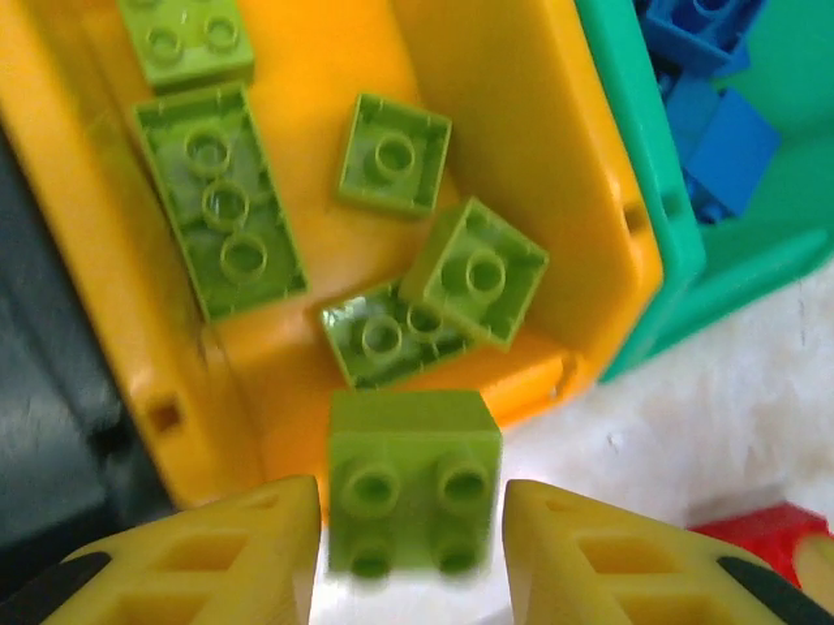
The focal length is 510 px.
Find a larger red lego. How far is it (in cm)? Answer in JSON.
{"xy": [769, 533], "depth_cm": 22.4}
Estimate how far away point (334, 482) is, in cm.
8.6
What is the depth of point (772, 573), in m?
0.061
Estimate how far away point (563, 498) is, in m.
0.081
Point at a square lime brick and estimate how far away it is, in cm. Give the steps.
Position in the image: (415, 456)
Endpoints: (415, 392), (415, 568)
Apparent size = 568 - 392 = 176 px
True size ≈ 3.1 cm
Distance from the camera = focal length * true size / apparent size = 510 * 3.1 / 176 = 9.0 cm
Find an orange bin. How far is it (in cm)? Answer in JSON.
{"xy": [537, 120], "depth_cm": 13.3}
